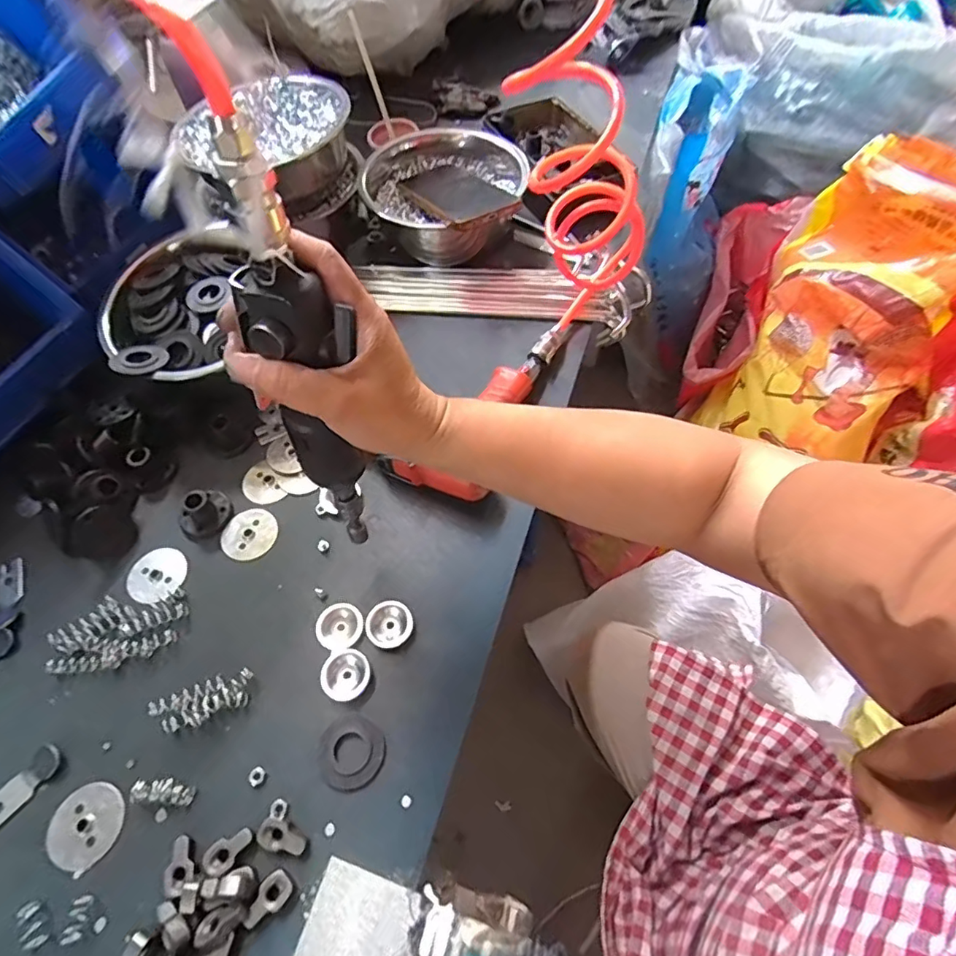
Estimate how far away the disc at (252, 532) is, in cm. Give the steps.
Edges: (220, 535), (278, 535)
Real size ≈ 4.8 cm
Size in pixels = 278 − 220 = 58 px
Focal length ≈ 540 px
Distance from the camera = focal length × real size / size in pixels = 540 × 4.8 / 58 = 44.7 cm
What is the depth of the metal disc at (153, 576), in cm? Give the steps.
Edges: (126, 576), (187, 576)
Real size ≈ 4.9 cm
Size in pixels = 187 − 126 = 61 px
Distance from the camera = focal length × real size / size in pixels = 540 × 4.9 / 61 = 43.4 cm
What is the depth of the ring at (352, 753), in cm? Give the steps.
Edges: (352, 714), (352, 792)
Real size ≈ 5.3 cm
Size in pixels = 792 − 714 = 78 px
Distance from the camera = focal length × real size / size in pixels = 540 × 5.3 / 78 = 36.7 cm
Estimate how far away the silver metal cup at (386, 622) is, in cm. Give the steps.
Edges: (389, 600), (389, 651)
Real size ≈ 3.9 cm
Size in pixels = 651 − 600 = 51 px
Distance from the camera = focal length × real size / size in pixels = 540 × 3.9 / 51 = 41.3 cm
